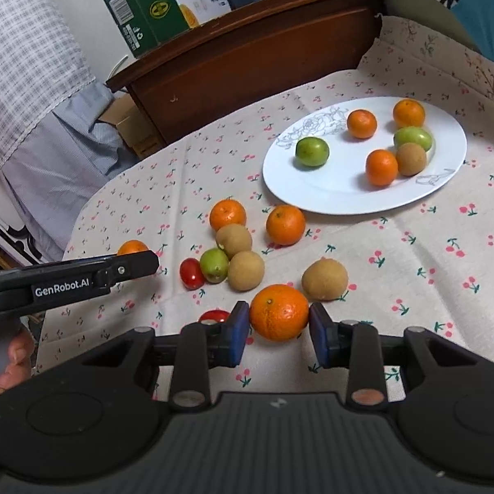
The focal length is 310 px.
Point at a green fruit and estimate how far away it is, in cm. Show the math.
Pixel: (312, 151)
Edge pixels: (295, 150), (329, 153)
Size in the image = sqrt((329 - 295)^2 + (153 - 150)^2) = 34 px
True size ≈ 3.2 cm
Distance from the camera = focal length * true size / size in the image = 310 * 3.2 / 34 = 29.2 cm
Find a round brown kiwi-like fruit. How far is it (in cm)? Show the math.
Pixel: (326, 277)
Edge pixels: (302, 279), (348, 279)
Size in the image = 348 - 302 = 46 px
True size ≈ 2.9 cm
Distance from the camera = focal length * true size / size in the image = 310 * 2.9 / 46 = 19.5 cm
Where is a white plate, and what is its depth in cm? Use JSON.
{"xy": [337, 188], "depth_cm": 25.9}
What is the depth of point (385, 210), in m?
0.21
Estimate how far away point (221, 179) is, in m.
0.35
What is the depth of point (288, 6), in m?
0.36
